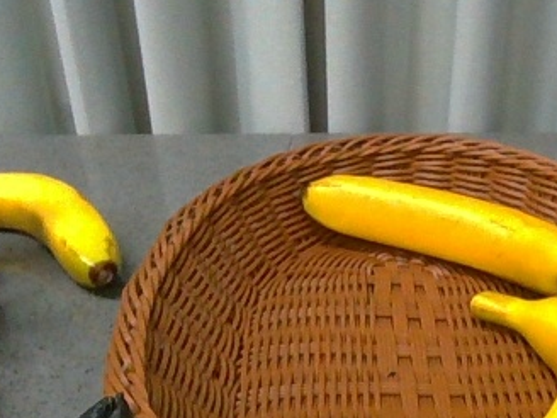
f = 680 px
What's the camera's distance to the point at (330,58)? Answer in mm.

Roughly 635 mm.

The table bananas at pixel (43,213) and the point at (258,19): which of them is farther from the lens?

The point at (258,19) is further away.

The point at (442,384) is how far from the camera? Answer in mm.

311 mm, roughly.

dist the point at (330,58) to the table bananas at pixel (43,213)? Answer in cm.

About 30.5 cm, straight-line.

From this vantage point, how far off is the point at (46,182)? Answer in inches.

The point at (46,182) sits about 19.0 in away.

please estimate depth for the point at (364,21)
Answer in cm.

Its depth is about 62.2 cm.

